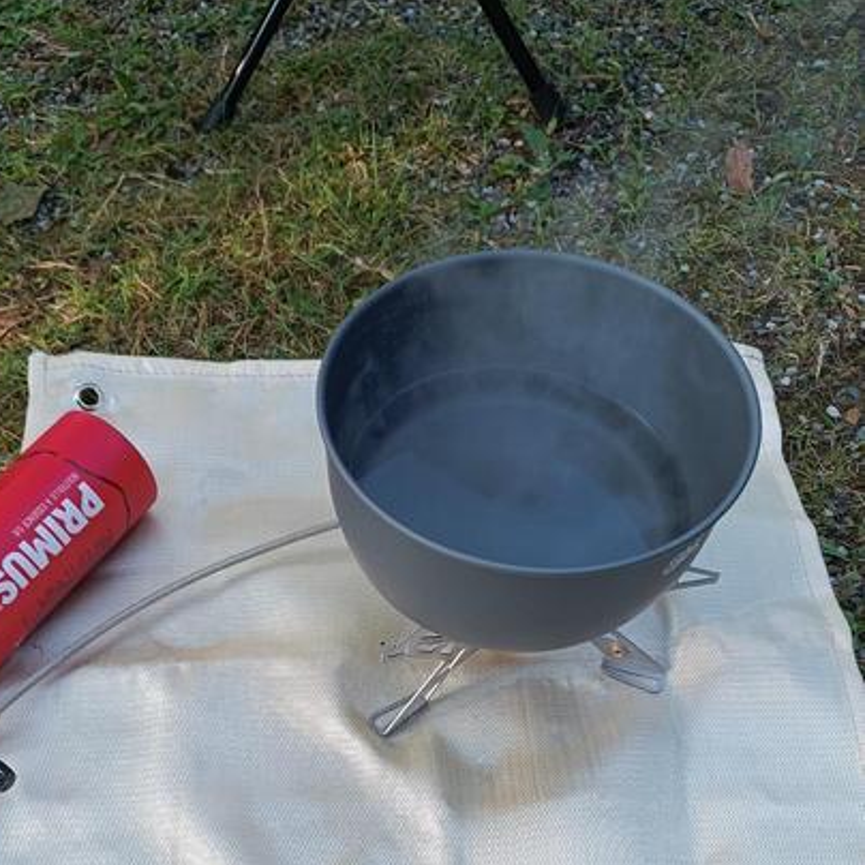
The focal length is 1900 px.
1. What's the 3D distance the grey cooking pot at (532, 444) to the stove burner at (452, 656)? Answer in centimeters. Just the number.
11
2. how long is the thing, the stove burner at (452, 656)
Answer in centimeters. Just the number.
17
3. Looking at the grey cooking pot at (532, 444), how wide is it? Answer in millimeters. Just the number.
186
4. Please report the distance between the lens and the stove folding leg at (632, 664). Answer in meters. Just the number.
0.88
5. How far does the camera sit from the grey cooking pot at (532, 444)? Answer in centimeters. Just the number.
85
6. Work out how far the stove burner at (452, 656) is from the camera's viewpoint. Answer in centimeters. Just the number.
87
